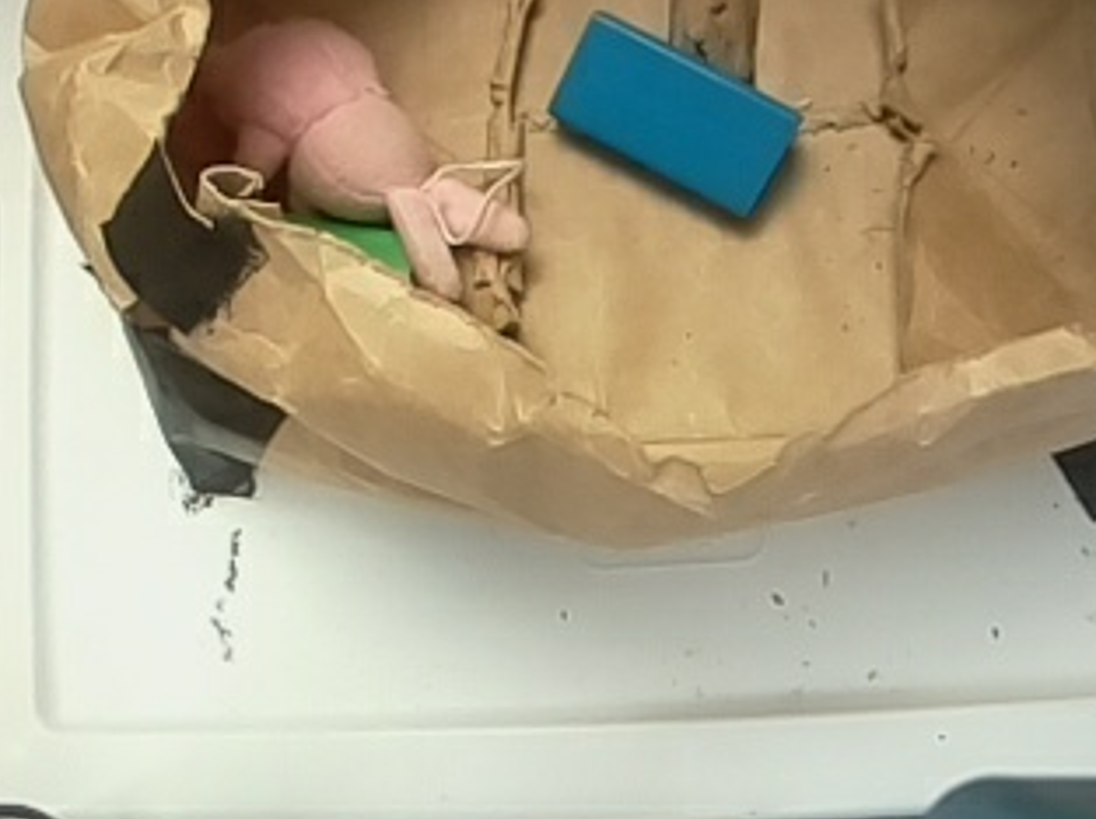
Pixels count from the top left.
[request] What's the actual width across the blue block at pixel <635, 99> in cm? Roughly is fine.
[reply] 3
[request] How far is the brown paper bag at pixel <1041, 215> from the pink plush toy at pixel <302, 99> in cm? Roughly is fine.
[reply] 19
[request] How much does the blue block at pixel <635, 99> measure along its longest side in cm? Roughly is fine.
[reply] 6
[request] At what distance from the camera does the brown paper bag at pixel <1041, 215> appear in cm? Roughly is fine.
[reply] 29
